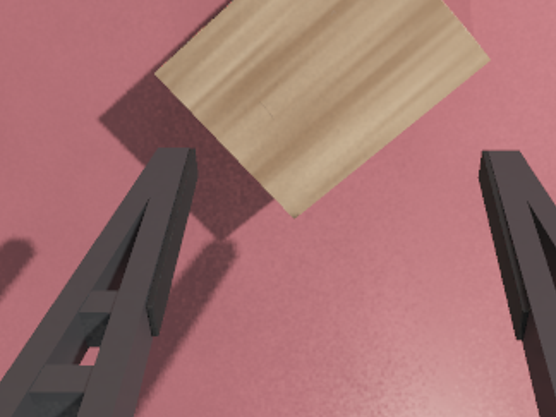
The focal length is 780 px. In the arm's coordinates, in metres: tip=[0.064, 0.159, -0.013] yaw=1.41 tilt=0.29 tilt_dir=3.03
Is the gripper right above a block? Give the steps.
Block: at (323, 59)
Going straight down, the gripper lands at: (341, 94)
Offset right in the image ≈ -0.003 m
Offset up in the image ≈ 0.006 m
Image right, in the arm's axes = (cos(yaw), sin(yaw)) = (cos(1.41), sin(1.41)) = (0.160, 0.987)
Image up, in the arm's axes = (-sin(yaw), cos(yaw)) = (-0.987, 0.160)
Move = offset right × image right + offset up × image up = -0.003 × (0.160, 0.987) + 0.006 × (-0.987, 0.160) = (-0.006, -0.002) m
Target = tip + move = (0.064, 0.159) + (-0.006, -0.002) = (0.058, 0.157) m
Distance to move = √((-0.006)² + (-0.002)²) = 0.006 m
Lined up (within 0.02 m)? 0.006 < 0.02, so yes
